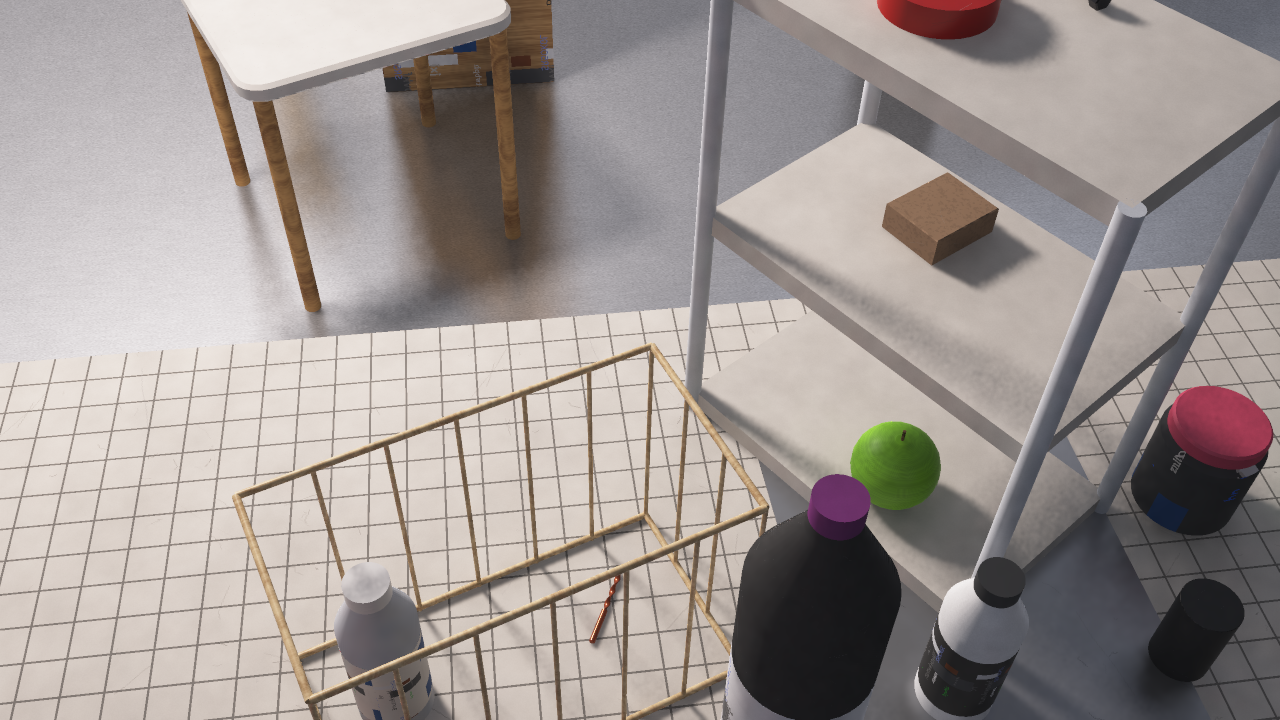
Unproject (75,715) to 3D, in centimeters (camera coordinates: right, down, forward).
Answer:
(-39.6, 24.9, 87.4)

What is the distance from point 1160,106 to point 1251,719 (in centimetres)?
47.0

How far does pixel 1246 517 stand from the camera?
3.309ft

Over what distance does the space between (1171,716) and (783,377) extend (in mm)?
397

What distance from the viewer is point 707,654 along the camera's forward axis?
0.916 meters

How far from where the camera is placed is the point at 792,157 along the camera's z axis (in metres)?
2.434

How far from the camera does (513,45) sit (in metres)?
2.507

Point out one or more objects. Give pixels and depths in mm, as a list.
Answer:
- box (939, 218): 884 mm
- jar (1202, 460): 933 mm

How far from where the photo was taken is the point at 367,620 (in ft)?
2.560

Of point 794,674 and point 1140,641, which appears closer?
point 794,674

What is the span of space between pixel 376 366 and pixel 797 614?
1.845ft

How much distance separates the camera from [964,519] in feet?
3.212

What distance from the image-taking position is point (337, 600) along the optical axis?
3.087 feet

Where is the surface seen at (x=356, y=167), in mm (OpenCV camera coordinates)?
(-543, -369, 2388)

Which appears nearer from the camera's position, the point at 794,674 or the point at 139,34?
the point at 794,674

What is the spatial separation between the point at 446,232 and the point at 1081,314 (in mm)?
1710

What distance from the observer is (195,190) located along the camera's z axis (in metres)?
2.334

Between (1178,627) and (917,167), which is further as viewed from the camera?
(917,167)
